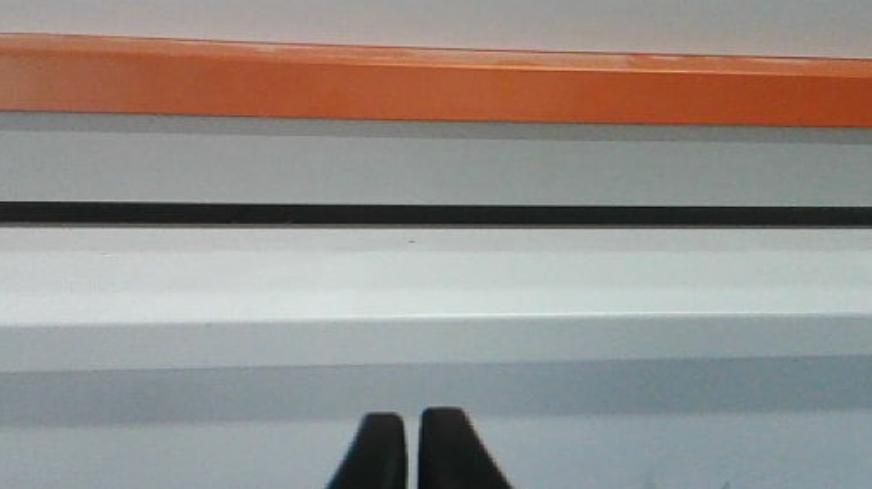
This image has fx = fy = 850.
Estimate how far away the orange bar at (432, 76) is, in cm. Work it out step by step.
True size ≈ 2.5 cm
Edges: (431, 119), (433, 51)
Size in pixels = √((433 - 431)² + (119 - 51)²) = 68 px
Depth = focal length · true size / size in pixels = 850 · 2.5 / 68 = 31.2 cm
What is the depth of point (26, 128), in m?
0.316
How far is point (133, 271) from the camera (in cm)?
30.2
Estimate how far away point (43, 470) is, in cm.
31.8
